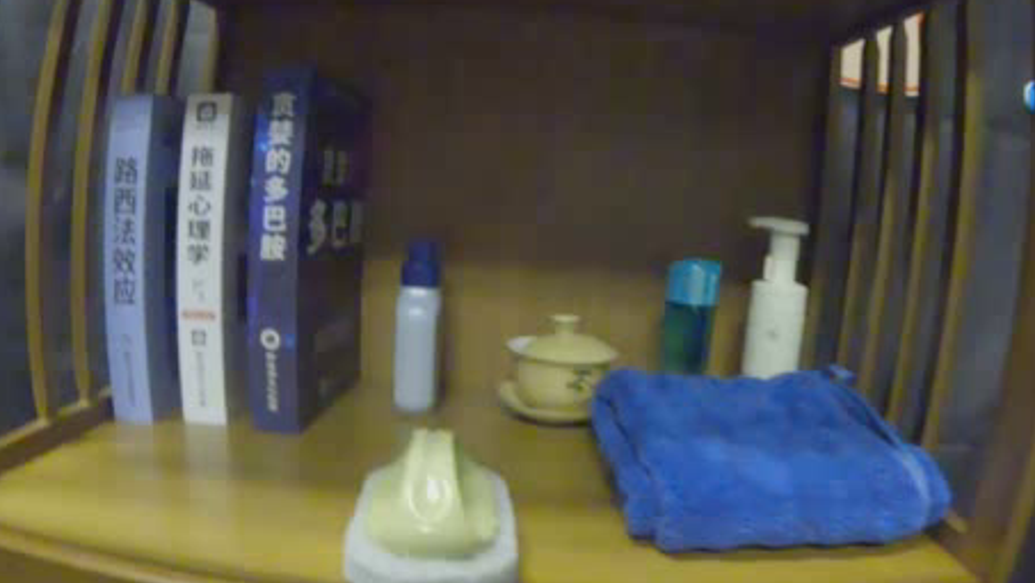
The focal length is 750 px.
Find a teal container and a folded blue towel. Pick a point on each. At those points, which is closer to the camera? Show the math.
Teal container: pixel (691, 312), depth ≈ 53.3 cm
Folded blue towel: pixel (759, 458), depth ≈ 35.3 cm
Comparison: 35.3 < 53.3
Answer: folded blue towel
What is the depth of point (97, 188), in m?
0.384
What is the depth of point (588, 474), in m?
0.443
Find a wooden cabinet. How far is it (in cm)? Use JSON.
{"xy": [522, 181], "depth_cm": 60.0}
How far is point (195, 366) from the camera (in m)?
0.444
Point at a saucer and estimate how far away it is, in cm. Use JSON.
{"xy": [551, 414], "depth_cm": 52.0}
